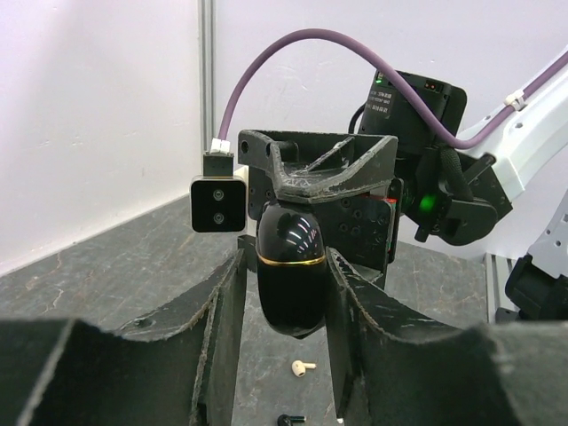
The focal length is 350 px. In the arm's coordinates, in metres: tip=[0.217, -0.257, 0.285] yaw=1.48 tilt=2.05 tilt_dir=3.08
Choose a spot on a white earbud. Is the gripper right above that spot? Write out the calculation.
White earbud: at (298, 367)
Going straight down, the gripper lands at: (285, 257)
Gap right in the picture: about 0.026 m
Gap up in the picture: about 0.186 m, after correcting for the viewing angle (in raw pixels, the point is below the landing spot)
Picture right, in the arm's axes = (cos(yaw), sin(yaw)) = (cos(1.48), sin(1.48)) = (0.091, 0.996)
Picture up, in the arm's axes = (-sin(yaw), cos(yaw)) = (-0.996, 0.091)
Move = gap right * picture right + gap up * picture up = 0.026 * (0.091, 0.996) + 0.186 * (-0.996, 0.091) = (-0.183, 0.043) m
Target = tip + move = (0.217, -0.257) + (-0.183, 0.043) = (0.034, -0.214) m
Length of the move = sqrt((-0.183)^2 + 0.043^2) = 0.188 m
Lined up (within 0.02 m)? 0.188 >= 0.02, so no
